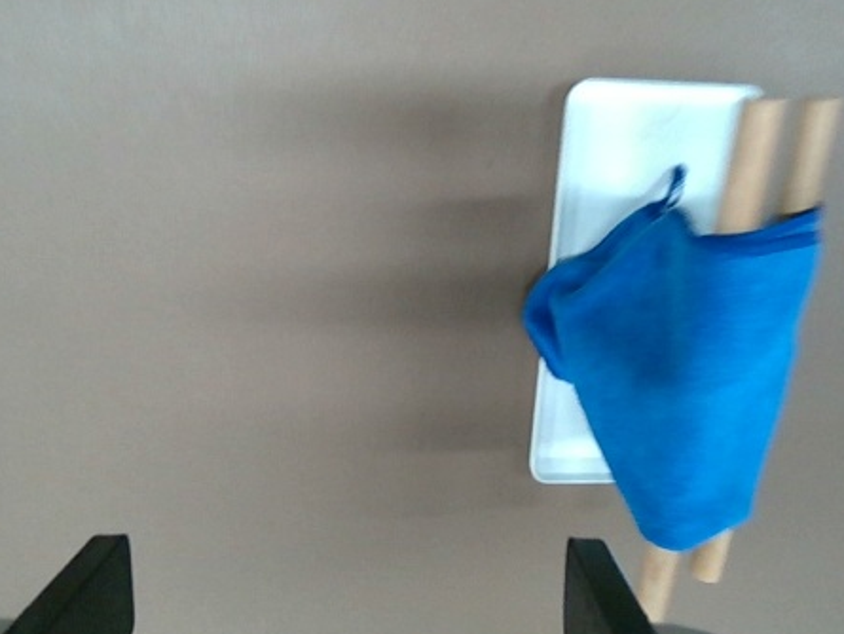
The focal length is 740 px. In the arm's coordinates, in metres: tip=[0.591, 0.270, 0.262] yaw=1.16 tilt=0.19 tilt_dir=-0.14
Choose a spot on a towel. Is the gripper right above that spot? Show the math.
Towel: pixel (668, 325)
Where the gripper would land: (352, 291)
Gap right in the image ~ 0.138 m
Gap up in the image ~ 0.008 m (as if seen from straight overhead; perspective puts the point's pixel below the landing spot)
Image right, in the arm's axes = (cos(yaw), sin(yaw)) = (cos(1.16), sin(1.16)) = (0.399, 0.917)
Image up, in the arm's axes = (-sin(yaw), cos(yaw)) = (-0.917, 0.399)
Move = gap right * image right + gap up * image up = 0.138 * (0.399, 0.917) + 0.008 * (-0.917, 0.399) = (0.048, 0.130) m
Goal = tip + move = (0.591, 0.270) + (0.048, 0.130) = (0.639, 0.400) m
Length of the move = sqrt(0.048**2 + 0.130**2) = 0.139 m
Lined up (within 0.02 m)? 0.139 >= 0.02, so no
